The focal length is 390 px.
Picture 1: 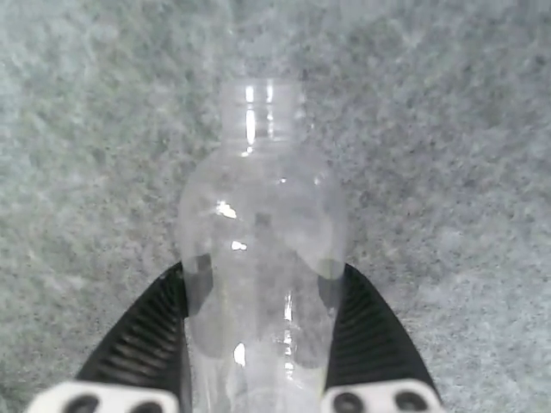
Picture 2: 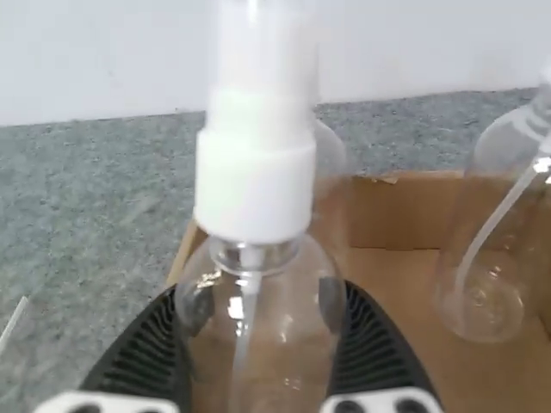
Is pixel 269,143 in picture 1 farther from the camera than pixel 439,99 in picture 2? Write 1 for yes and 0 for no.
0
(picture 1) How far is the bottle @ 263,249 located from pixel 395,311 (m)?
~0.063 m
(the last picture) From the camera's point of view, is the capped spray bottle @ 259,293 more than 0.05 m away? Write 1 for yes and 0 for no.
1
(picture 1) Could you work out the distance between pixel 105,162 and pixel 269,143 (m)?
~0.054 m
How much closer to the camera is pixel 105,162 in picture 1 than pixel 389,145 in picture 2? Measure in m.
0.148 m
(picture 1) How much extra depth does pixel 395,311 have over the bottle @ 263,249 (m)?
~0.026 m
